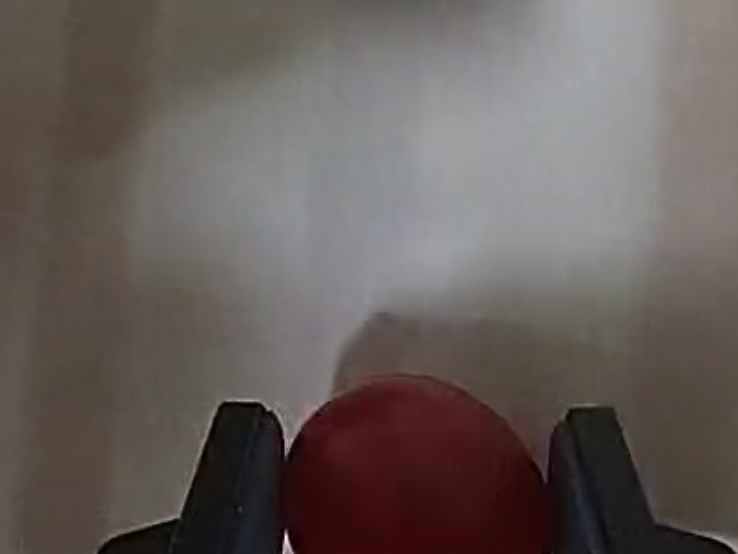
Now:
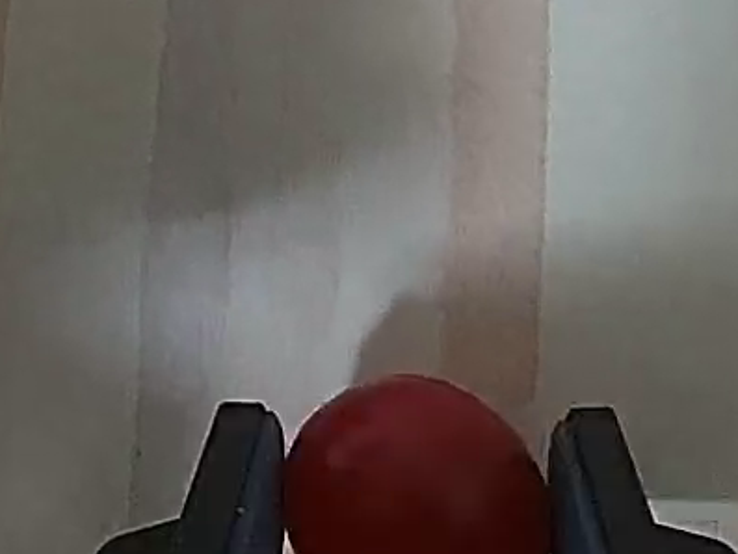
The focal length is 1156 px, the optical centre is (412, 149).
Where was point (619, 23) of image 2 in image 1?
out of view
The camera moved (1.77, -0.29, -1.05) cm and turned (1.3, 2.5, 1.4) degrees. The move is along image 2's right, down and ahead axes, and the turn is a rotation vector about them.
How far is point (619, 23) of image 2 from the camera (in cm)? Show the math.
Match in image 1: out of view, so can't triangulate
Estimated depth ≈ 14.6 cm
